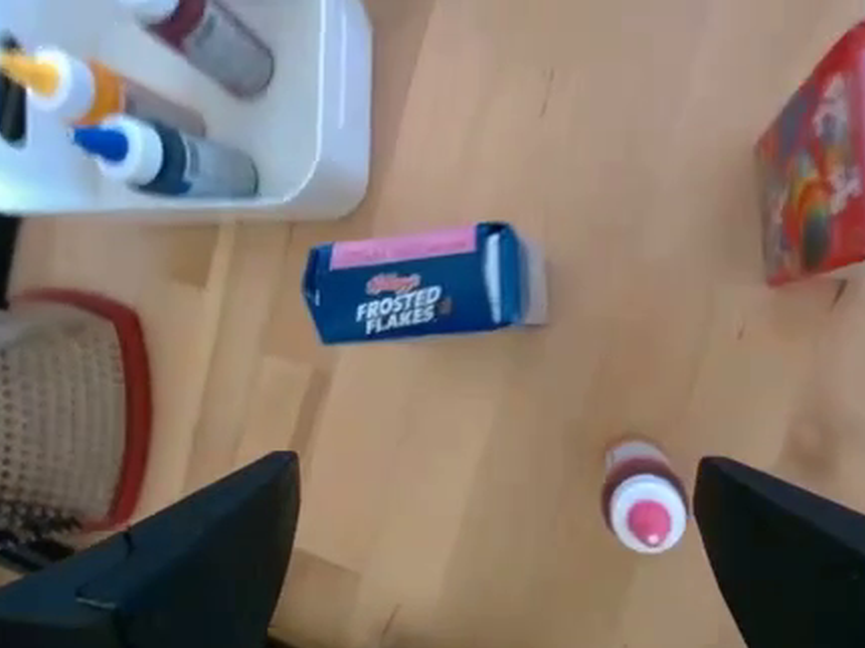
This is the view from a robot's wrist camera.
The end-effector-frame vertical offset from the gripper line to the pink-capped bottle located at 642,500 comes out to 0.07m down.
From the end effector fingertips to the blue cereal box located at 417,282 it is 0.13m.
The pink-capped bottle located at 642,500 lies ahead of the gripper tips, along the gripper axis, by 0.12m.
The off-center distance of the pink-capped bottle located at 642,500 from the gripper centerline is 0.07m right.
